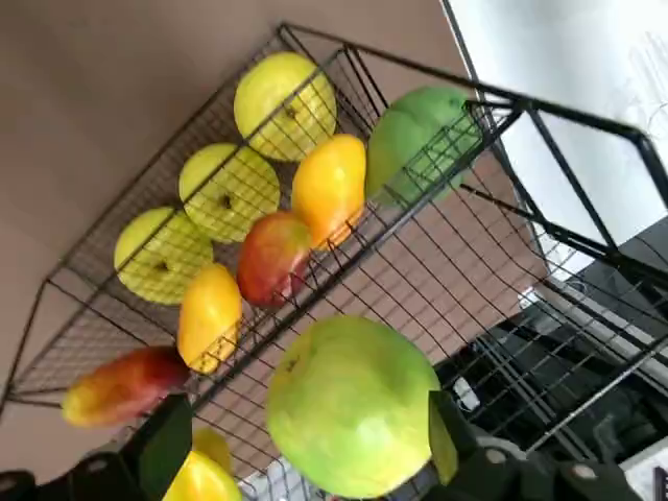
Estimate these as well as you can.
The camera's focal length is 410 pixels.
| the spot at (x=76, y=141) z-depth | 46.6 cm |
| farther object (the spot at (x=22, y=306) | the green apple seen at (x=350, y=404)) | The spot at (x=22, y=306) |
| the spot at (x=617, y=352) compared to the spot at (x=389, y=381), nearer | The spot at (x=389, y=381) |
